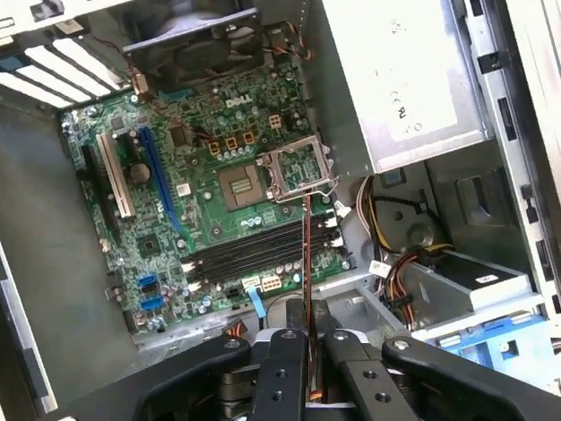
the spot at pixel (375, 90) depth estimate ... 22.5 centimetres.
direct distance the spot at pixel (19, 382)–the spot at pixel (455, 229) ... 36.9 centimetres.
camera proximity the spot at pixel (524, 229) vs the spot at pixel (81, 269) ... The spot at pixel (524, 229).
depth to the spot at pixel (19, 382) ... 21.3 centimetres.
